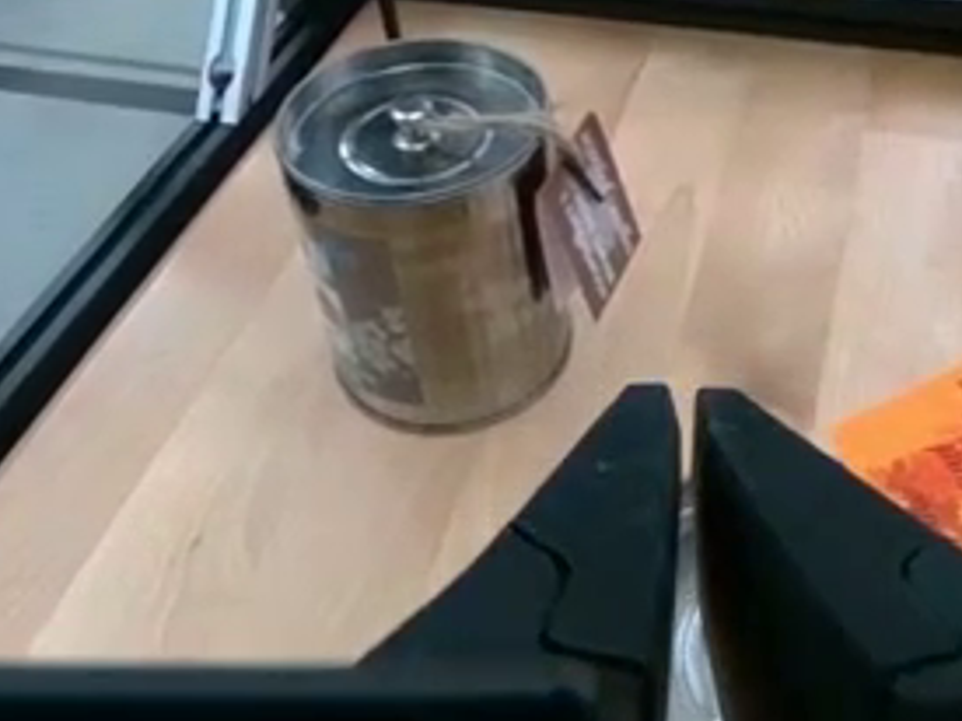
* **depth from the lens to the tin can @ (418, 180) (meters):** 0.291
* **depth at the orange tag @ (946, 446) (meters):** 0.203
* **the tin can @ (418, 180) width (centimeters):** 6.2
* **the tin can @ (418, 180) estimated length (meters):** 0.113
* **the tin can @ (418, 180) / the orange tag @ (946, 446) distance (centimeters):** 14.8
